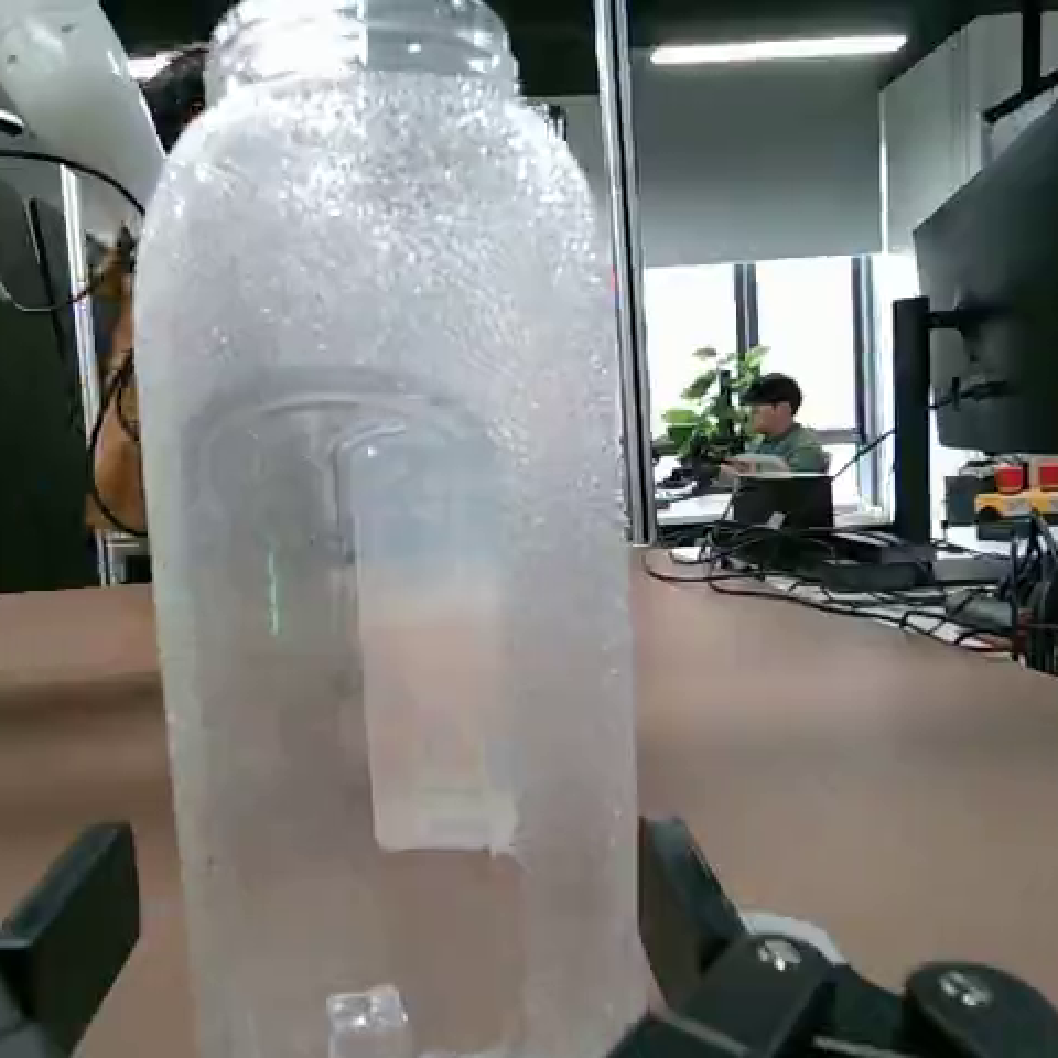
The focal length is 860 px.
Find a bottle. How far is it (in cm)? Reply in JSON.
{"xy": [397, 554], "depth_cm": 13.2}
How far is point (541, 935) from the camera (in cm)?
14.2
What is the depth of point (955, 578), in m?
0.922
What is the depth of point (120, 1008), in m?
0.270
